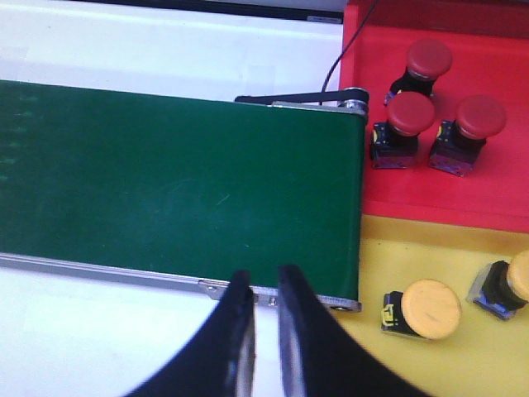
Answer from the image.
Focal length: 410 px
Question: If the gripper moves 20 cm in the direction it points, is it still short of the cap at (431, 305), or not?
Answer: nope

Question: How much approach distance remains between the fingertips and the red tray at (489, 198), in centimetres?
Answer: 25.0

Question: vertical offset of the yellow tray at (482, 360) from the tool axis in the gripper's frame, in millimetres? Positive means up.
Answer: -166

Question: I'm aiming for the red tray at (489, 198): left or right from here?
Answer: right

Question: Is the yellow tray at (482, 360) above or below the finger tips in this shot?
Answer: below

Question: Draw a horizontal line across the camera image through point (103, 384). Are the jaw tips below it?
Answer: nope

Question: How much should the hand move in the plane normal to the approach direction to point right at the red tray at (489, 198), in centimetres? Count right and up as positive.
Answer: [20.2, -6.8]

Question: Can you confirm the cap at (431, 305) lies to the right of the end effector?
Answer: yep

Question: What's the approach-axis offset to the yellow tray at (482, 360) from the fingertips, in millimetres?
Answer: 156

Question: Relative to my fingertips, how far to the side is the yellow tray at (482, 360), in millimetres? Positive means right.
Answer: 168

